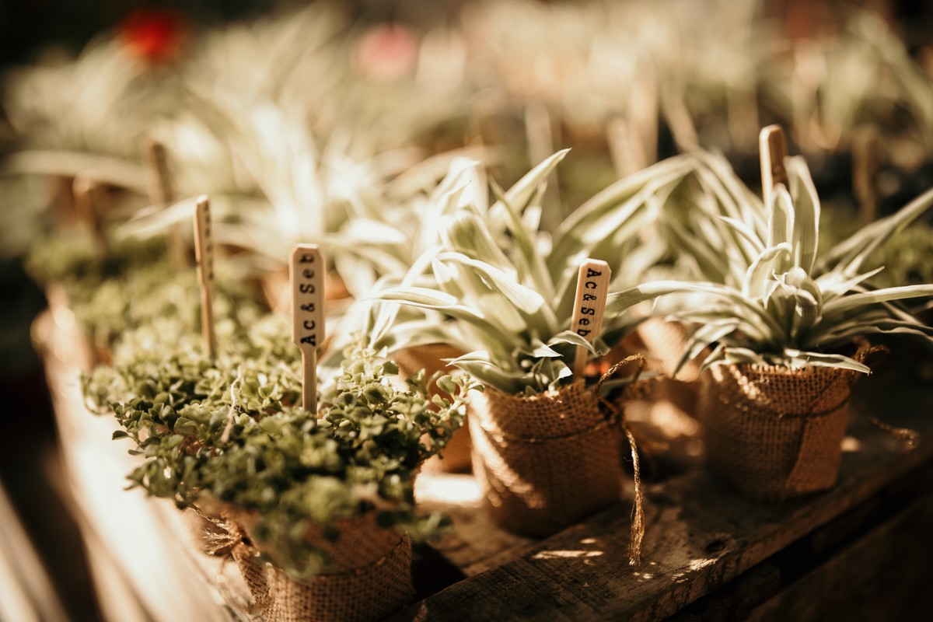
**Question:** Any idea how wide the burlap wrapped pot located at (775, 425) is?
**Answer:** approx. 6.2 cm

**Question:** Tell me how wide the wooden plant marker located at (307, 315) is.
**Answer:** approx. 1.1 cm

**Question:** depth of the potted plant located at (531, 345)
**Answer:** approx. 39.9 cm

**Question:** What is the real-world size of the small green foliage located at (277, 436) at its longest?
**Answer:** approx. 13.4 cm

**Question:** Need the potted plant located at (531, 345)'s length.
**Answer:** approx. 16.0 cm

